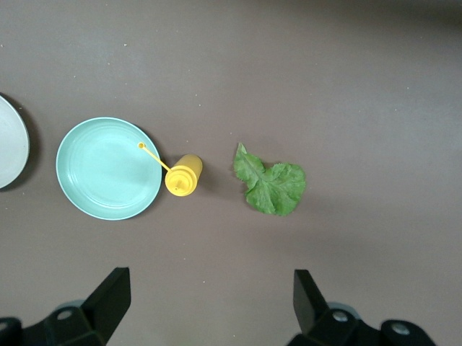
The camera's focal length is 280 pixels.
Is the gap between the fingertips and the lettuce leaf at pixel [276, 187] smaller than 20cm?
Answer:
No
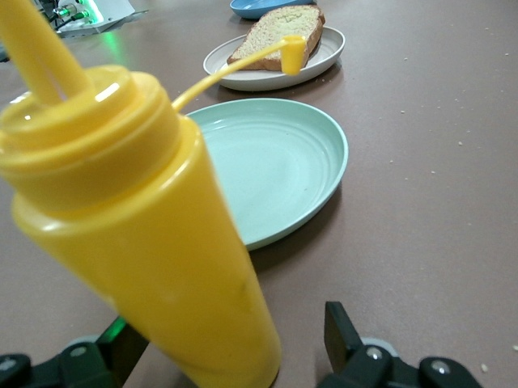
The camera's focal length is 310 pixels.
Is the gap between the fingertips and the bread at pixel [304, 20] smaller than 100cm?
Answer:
Yes
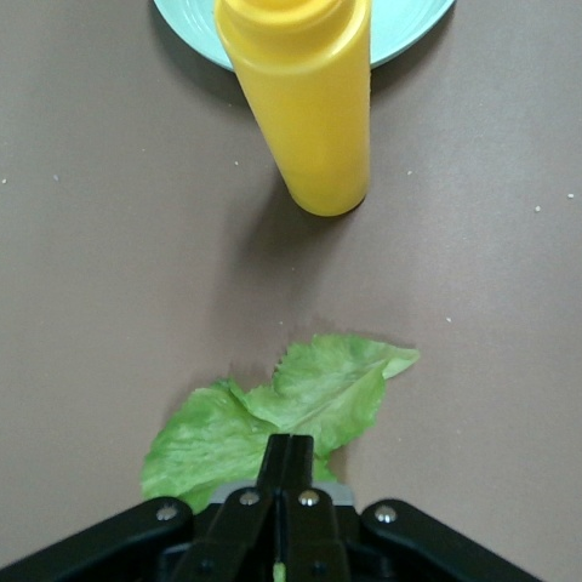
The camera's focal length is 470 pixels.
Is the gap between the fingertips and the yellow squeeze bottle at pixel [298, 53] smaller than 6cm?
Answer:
No
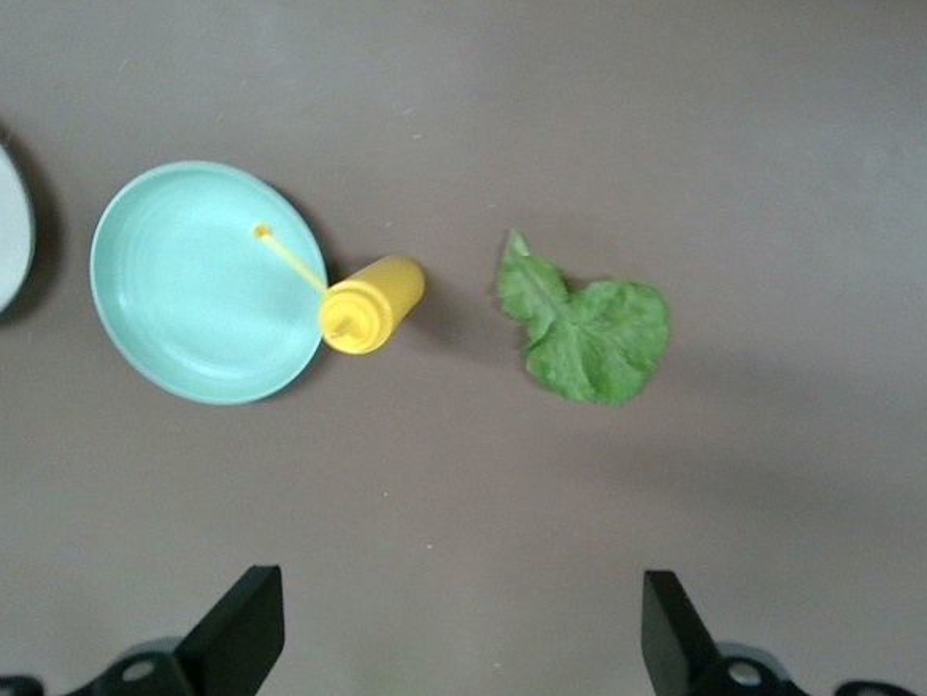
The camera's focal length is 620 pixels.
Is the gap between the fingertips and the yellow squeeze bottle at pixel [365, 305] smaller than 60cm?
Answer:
Yes
